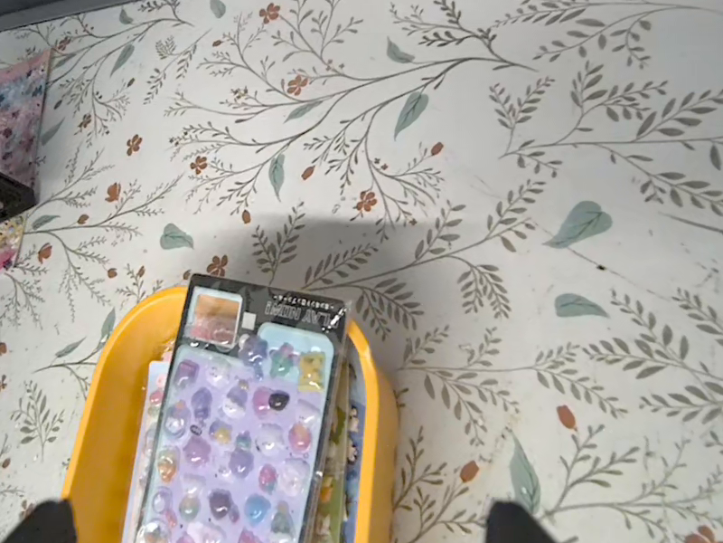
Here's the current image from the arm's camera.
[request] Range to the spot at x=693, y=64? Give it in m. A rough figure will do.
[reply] 0.33
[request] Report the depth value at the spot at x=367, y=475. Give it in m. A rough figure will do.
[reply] 0.26
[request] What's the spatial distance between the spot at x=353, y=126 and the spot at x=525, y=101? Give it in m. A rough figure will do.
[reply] 0.11
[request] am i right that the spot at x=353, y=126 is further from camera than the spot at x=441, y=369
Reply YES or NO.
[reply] YES.
